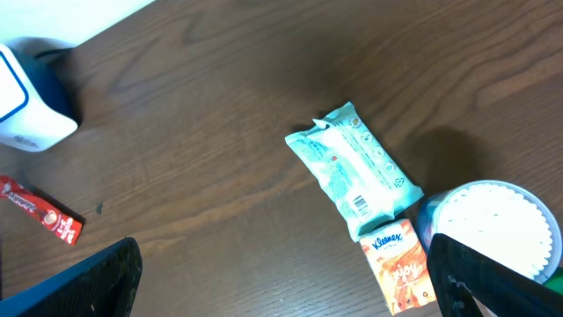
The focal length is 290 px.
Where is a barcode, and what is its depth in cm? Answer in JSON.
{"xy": [361, 203], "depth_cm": 29.4}
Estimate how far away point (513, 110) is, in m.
0.293
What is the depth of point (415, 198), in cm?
29.3
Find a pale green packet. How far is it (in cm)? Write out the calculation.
Location: (370, 189)
Opposite edges: (321, 119), (390, 219)
Span in pixels = sqrt((390 - 321)**2 + (219 - 119)**2) = 121 px
Real span ~ 12.6 cm
Distance from the camera = focal length * real span / span in pixels = 290 * 12.6 / 121 = 30.2 cm
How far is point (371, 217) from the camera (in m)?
0.293
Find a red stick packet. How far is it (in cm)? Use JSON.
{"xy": [59, 223], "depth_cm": 39.5}
